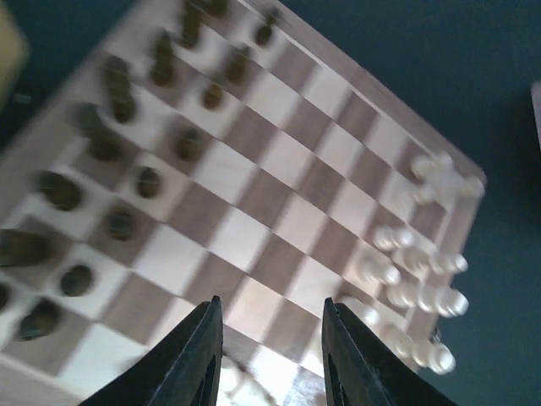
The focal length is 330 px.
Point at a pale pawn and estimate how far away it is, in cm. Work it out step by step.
Pixel: (387, 238)
Opposite edges: (373, 238), (413, 238)
Span in pixels = 413 − 373 = 40 px
Physical span ≈ 2.8 cm
Depth = focal length × physical span ÷ span in pixels = 330 × 2.8 ÷ 40 = 23.1 cm
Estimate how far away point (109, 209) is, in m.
0.181
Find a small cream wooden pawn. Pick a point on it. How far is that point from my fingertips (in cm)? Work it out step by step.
Where the fingertips would meet: at (273, 320), depth ≈ 9.6 cm
Small cream wooden pawn: at (431, 355), depth ≈ 18.6 cm
Forward = object depth − fingertip depth = 18.6 − 9.6 = 9.0 cm
Right of the fingertips ≈ 9.0 cm
Down from the fingertips ≈ 5.2 cm
Straight-line distance = √(forward² + right² + down²) = √(9.0² + 9.0² + 5.2²) = 13.7 cm
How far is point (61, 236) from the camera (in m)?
0.172
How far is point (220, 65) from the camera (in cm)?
21.4
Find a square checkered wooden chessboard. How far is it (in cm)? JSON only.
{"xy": [262, 224], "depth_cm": 20.8}
